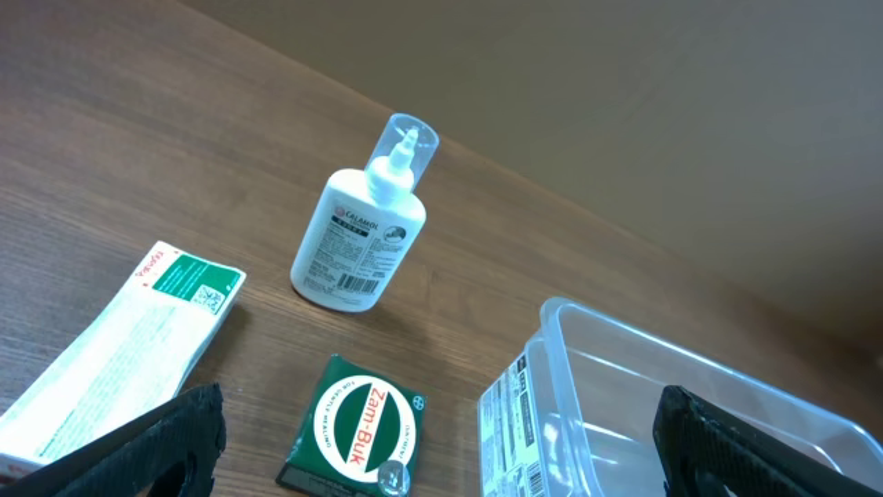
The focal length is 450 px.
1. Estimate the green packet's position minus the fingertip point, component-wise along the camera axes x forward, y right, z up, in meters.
(0.138, -0.041, -0.055)
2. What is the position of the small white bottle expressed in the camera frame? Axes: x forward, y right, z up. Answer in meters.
(0.258, -0.043, 0.020)
